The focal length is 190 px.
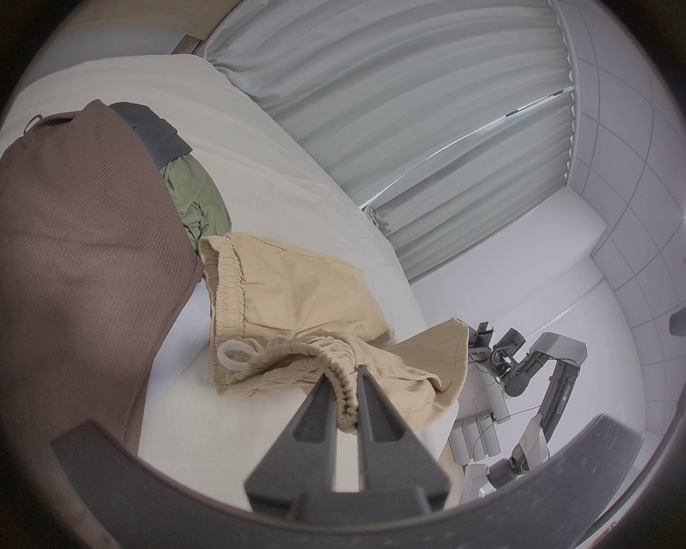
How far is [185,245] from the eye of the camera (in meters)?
0.143

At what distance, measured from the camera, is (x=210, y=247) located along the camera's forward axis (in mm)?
176

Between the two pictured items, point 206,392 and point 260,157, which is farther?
point 260,157

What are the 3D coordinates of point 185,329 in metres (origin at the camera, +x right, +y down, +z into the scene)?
(-0.130, 0.045, 0.121)

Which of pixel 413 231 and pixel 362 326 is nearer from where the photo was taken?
pixel 362 326

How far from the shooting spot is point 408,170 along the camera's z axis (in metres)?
1.160

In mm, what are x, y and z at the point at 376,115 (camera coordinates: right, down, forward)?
(193, -905, 843)

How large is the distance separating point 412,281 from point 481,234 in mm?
1014

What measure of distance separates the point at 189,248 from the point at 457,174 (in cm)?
164.5

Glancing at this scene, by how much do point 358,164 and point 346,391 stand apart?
4.207ft

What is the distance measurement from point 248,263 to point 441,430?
0.805 meters

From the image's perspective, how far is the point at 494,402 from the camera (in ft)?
5.302

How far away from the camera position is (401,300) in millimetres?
897

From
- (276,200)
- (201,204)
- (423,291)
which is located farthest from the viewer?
(423,291)

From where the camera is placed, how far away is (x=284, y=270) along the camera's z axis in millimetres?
268

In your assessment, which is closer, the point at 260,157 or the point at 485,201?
the point at 260,157

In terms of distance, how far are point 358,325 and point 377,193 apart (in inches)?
47.41

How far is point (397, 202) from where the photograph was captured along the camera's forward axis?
1378 millimetres

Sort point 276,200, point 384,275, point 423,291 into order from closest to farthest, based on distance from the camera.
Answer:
point 276,200, point 384,275, point 423,291

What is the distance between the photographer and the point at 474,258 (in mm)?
1964

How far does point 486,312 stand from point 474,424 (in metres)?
1.354

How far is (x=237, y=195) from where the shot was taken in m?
0.278

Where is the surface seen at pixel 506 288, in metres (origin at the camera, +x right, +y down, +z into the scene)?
(1.968, 0.166, 1.774)
